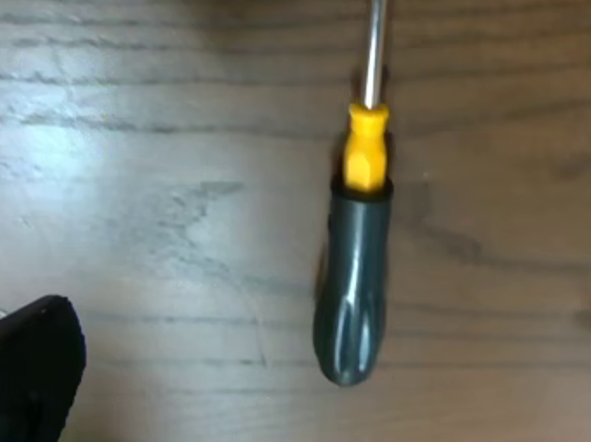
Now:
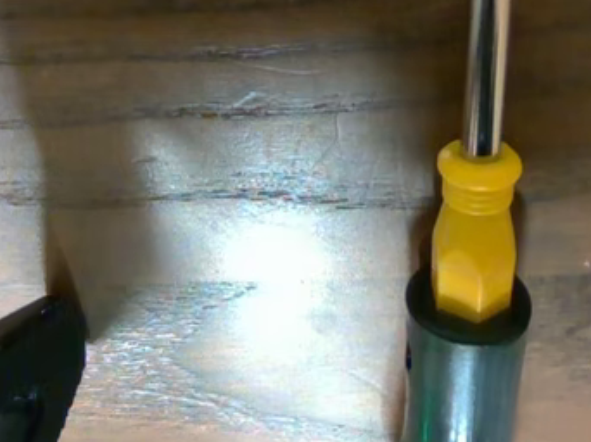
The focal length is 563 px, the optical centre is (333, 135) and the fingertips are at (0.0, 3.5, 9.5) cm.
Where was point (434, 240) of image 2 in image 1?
[345, 151]
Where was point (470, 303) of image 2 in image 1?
[363, 182]
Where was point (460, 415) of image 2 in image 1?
[356, 245]
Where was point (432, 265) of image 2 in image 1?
[344, 164]
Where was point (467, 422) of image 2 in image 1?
[359, 249]
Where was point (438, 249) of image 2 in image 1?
[347, 154]
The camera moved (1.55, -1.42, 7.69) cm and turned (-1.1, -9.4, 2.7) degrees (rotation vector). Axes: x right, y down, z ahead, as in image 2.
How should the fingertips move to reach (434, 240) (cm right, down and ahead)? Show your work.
Match in image 1: (345, 151)
Lens distortion: small
Without the rotation = (345, 151) rotated by (1.1, 9.4, -2.7) degrees = (439, 138)
Parallax in y = 138 − 240 = -102 px
Pixels from centre = 138 − 135 = 3 px
Depth = (focal length × move down − pixels from centre × move ahead) ÷ parallax = (563 × (-1.42) − 3 × 7.69) ÷ (-102) = (-799.46 − 23.07) ÷ (-102) = -822.53 ÷ (-102) = 8.1 cm
Right of the camera = (x − centre x) × depth ÷ focal length = (434 − 333) × 8.1 ÷ 563 = 1.5 cm
Down from the camera = (y − centre y) × depth ÷ focal length = (240 − 135) × 8.1 ÷ 563 = 1.5 cm
Offset = (right, down, depth) − fingertips = (1.5, 1.5, 8.1) − (0.0, 3.5, 9.5) = (1.5, -2.0, -1.4) cm
Would closing now pinch that exact spot? no
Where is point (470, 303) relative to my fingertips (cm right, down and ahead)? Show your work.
Match in image 1: (363, 182)
Lens distortion: small
Without the rotation = (363, 182) rotated by (1.1, 9.4, -2.7) degrees = (459, 168)
Parallax in y = 168 − 303 = -135 px
Pixels from centre = 168 − 135 = 33 px
Depth = (focal length × move down − pixels from centre × move ahead) ÷ parallax = (563 × (-1.42) − 33 × 7.69) ÷ (-135) = (-799.46 − 253.77) ÷ (-135) = -1053.23 ÷ (-135) = 7.8 cm
Right of the camera = (x − centre x) × depth ÷ focal length = (470 − 333) × 7.8 ÷ 563 = 1.9 cm
Down from the camera = (y − centre y) × depth ÷ focal length = (303 − 135) × 7.8 ÷ 563 = 2.3 cm
Offset = (right, down, depth) − fingertips = (1.9, 2.3, 7.8) − (0.0, 3.5, 9.5) = (1.9, -1.2, -1.7) cm
Would closing now pinch that exact spot? maybe
